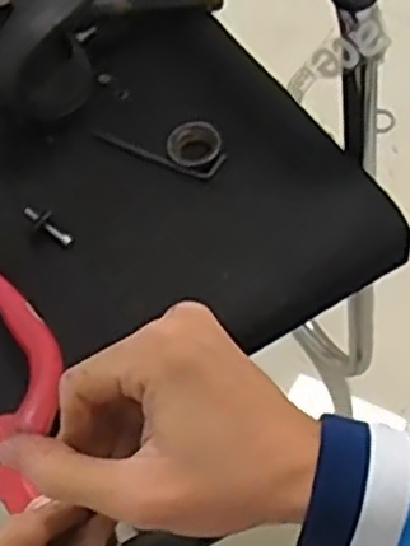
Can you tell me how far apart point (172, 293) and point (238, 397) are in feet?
1.166

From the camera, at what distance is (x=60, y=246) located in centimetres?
68.9

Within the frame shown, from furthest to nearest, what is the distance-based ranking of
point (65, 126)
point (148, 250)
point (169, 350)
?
1. point (65, 126)
2. point (148, 250)
3. point (169, 350)

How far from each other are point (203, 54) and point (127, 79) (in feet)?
0.230

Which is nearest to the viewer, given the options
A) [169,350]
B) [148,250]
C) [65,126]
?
[169,350]

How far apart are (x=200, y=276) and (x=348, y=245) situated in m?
0.124

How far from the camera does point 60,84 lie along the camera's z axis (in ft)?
2.519

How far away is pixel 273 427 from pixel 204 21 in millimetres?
570

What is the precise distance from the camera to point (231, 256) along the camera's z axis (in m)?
0.681

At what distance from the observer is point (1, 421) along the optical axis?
1.829ft

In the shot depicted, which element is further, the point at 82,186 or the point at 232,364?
the point at 82,186

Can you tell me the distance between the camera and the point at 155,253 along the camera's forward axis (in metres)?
0.682

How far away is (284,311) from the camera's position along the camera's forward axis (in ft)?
2.165

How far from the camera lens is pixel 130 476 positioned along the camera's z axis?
30.9 cm

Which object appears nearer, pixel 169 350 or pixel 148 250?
pixel 169 350

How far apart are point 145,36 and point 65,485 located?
0.571 m

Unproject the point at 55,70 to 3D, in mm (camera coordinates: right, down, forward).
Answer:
(-132, -177, 774)

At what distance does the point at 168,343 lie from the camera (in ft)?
1.005

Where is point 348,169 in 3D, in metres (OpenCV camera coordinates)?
(0.120, -0.086, 0.730)

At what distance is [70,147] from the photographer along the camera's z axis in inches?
29.49

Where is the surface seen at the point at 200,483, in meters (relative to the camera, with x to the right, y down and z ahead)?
(-0.002, 0.077, 0.306)

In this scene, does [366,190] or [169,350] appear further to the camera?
[366,190]

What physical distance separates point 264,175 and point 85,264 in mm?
168
